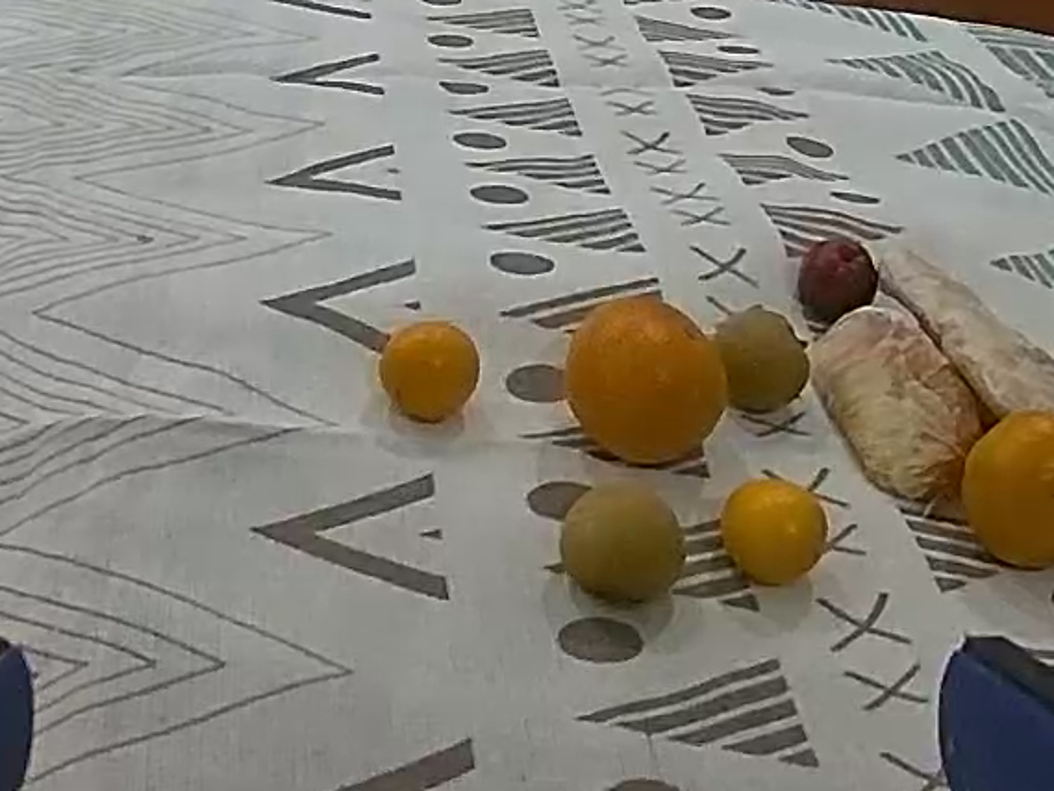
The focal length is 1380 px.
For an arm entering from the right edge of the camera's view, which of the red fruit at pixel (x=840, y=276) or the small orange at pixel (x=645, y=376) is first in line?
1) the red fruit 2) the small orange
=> 1
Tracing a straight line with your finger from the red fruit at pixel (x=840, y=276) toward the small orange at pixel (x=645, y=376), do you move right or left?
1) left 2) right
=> 1
